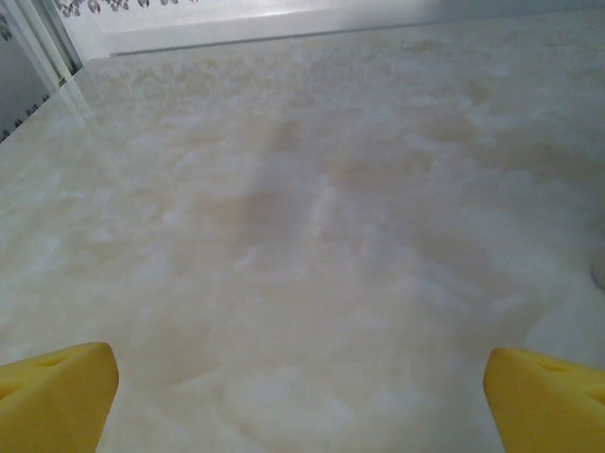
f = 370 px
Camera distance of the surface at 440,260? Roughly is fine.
Depth: 0.17 m.

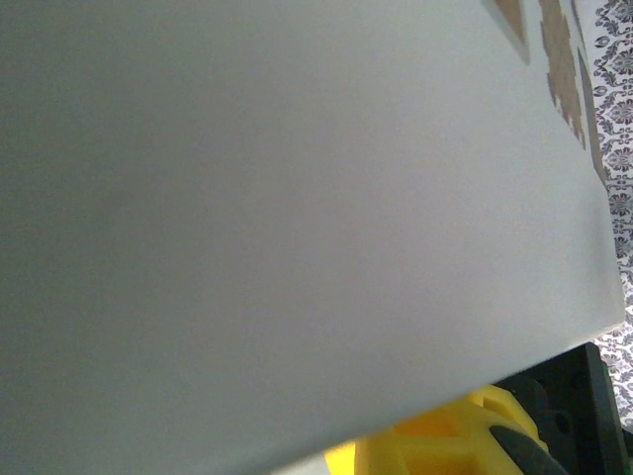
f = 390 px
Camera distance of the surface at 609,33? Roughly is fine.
Depth: 0.48 m.

